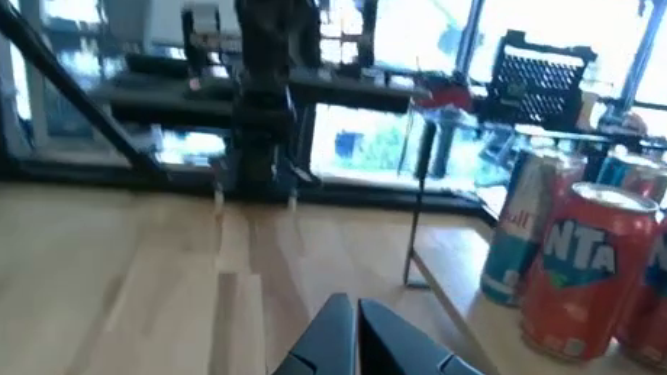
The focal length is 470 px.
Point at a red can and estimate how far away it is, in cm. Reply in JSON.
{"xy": [587, 268], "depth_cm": 31.4}
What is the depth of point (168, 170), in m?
0.696
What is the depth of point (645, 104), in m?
3.912
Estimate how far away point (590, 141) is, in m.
2.568
